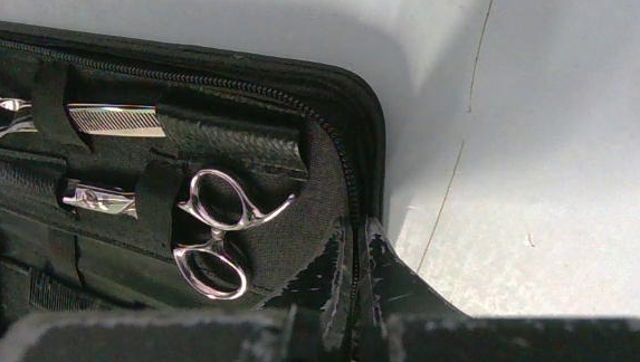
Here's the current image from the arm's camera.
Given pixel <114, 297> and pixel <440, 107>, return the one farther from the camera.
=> Pixel <114, 297>
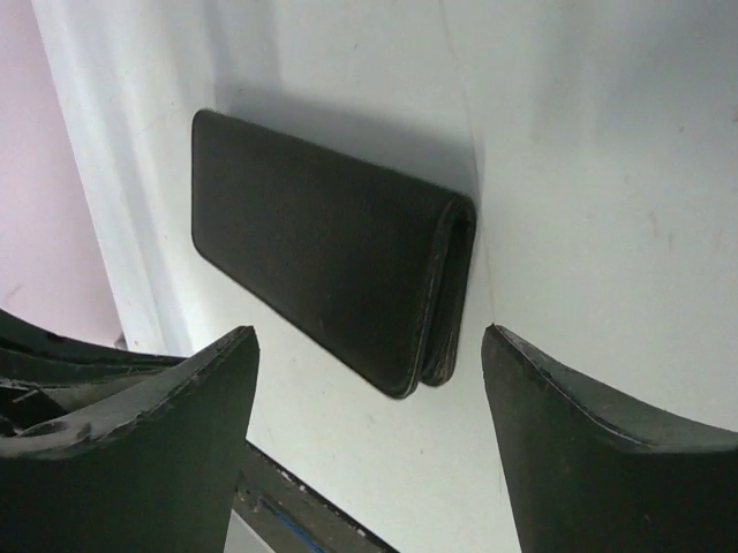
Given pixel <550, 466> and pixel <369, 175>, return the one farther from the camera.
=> Pixel <369, 175>
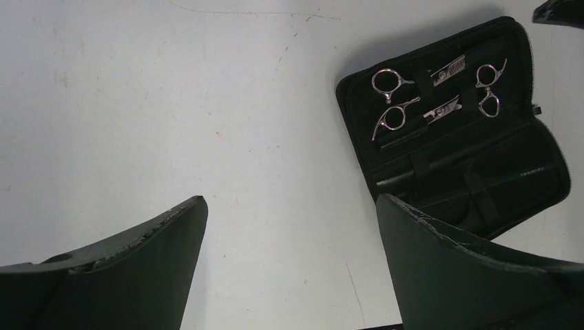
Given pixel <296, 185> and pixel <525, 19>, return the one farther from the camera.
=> Pixel <525, 19>
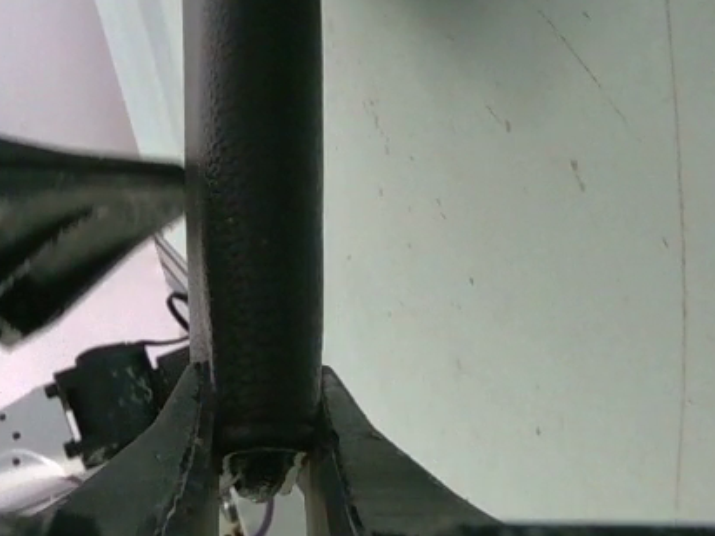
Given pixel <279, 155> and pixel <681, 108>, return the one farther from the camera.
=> Pixel <681, 108>
